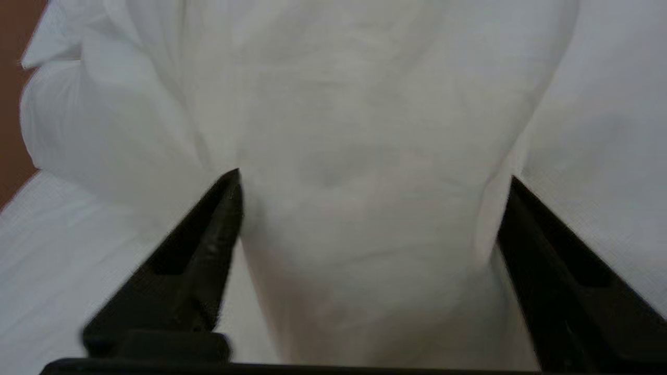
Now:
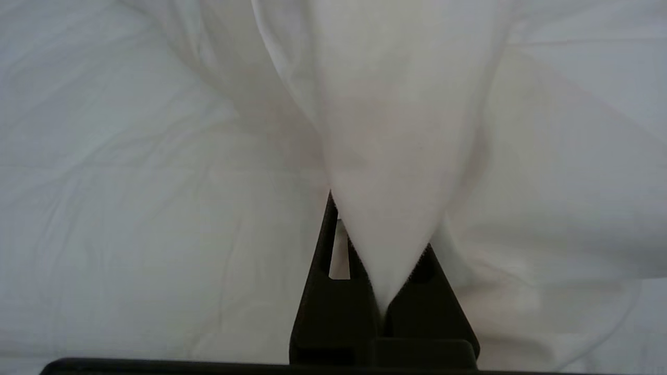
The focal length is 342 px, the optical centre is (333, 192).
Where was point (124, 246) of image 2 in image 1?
out of view
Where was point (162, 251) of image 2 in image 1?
out of view
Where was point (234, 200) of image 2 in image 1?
out of view
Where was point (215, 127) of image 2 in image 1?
out of view
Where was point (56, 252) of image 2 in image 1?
out of view
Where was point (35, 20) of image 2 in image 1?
[30, 294]
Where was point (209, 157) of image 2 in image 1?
out of view
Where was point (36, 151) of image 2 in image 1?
out of view
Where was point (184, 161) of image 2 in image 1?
out of view
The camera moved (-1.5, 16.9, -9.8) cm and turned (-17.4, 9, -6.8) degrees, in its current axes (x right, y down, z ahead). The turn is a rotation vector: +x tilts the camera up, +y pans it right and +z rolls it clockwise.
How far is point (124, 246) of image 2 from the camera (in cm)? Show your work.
Match in image 1: out of view, so can't triangulate
Depth ≈ 25.5 cm
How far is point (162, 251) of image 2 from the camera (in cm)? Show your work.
Match in image 1: out of view, so can't triangulate
Depth ≈ 25.0 cm
